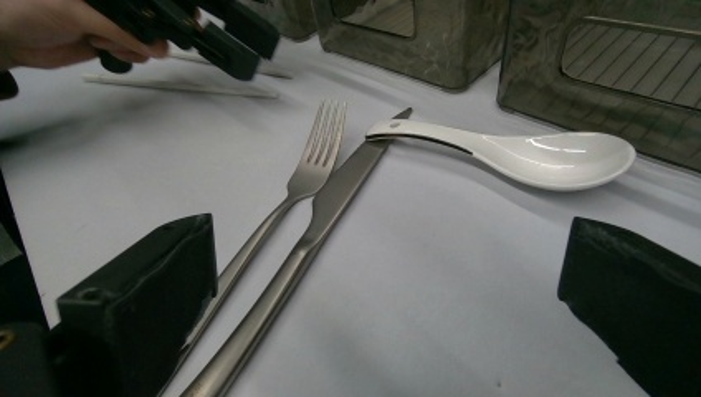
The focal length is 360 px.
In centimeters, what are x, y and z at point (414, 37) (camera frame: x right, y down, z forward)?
(4.2, -10.7, 23.7)

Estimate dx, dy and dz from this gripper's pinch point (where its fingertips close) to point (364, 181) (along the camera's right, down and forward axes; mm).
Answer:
(-1, -16, 91)

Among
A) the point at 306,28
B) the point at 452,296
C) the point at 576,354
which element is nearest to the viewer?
the point at 576,354

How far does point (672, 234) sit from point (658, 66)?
0.135 meters

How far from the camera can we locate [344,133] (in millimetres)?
237

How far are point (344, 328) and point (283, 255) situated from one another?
50 mm

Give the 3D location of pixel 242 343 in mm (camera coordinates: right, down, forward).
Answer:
(-46, 61, 152)

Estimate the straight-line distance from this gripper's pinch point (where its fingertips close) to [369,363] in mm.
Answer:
63

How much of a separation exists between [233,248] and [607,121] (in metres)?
0.203

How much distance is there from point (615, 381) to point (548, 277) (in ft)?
0.134

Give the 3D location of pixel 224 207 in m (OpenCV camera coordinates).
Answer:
(-0.074, 0.005, 0.212)

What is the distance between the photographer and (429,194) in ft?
0.622

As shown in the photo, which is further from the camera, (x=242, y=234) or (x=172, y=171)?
(x=172, y=171)

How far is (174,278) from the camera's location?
0.071 meters

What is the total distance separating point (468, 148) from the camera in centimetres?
18.9

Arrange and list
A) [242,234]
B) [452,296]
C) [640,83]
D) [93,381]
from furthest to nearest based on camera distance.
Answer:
[640,83]
[242,234]
[452,296]
[93,381]

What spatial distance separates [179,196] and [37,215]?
10.6 centimetres

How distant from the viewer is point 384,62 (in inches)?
10.76

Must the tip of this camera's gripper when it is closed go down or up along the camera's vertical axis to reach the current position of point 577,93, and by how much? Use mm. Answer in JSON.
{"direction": "up", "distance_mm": 60}

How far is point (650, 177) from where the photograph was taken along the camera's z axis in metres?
0.171

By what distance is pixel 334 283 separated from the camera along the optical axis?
16.5 cm

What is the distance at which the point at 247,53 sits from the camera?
9.30 inches

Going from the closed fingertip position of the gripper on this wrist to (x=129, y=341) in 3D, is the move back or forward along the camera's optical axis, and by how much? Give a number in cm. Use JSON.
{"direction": "back", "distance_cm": 5.3}

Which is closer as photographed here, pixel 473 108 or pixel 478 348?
pixel 478 348

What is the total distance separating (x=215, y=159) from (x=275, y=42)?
9.6cm

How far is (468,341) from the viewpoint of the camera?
137 mm
